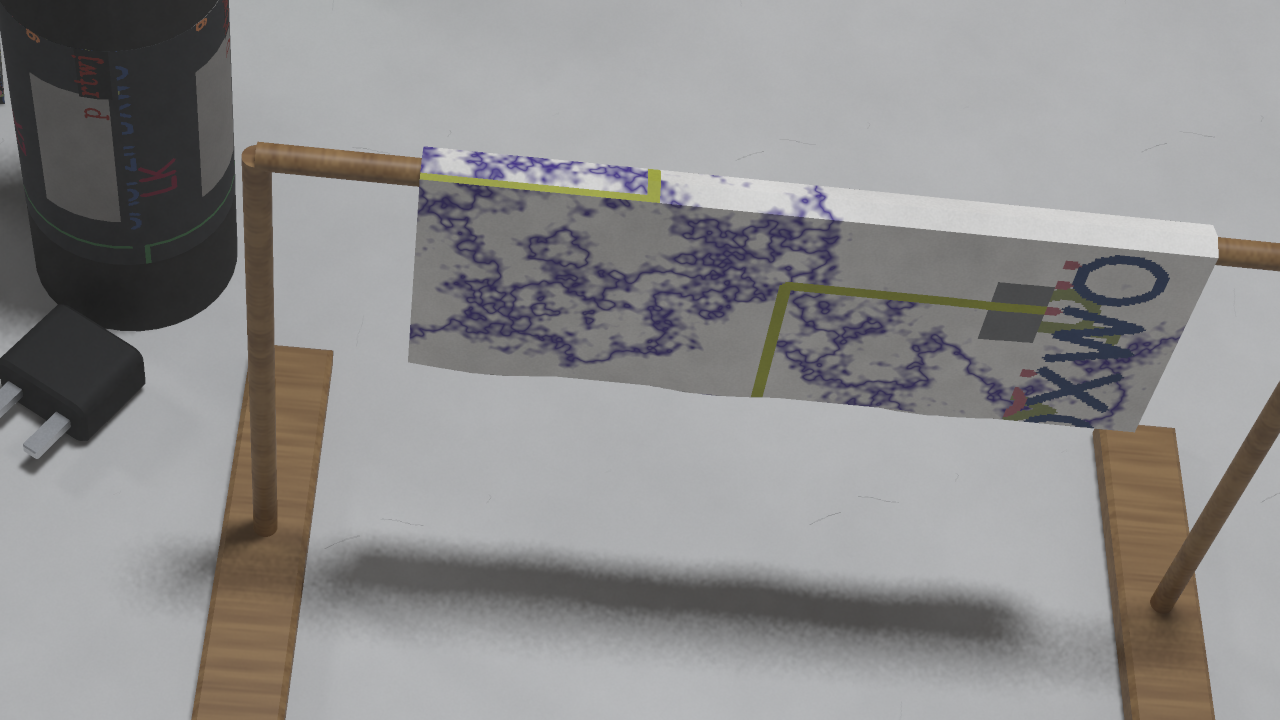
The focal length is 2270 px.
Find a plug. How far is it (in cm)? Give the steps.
Location: (69, 377)
Edges: (21, 338), (103, 424)
Size in pixels = √((103 - 21)² + (424 - 338)²) = 119 px
Physical size ≈ 4.3 cm
Depth = focal length × physical size / size in pixels = 2270 × 4.3 / 119 = 82.0 cm
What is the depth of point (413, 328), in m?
0.683
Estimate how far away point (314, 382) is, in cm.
82.9
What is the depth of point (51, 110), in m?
0.756
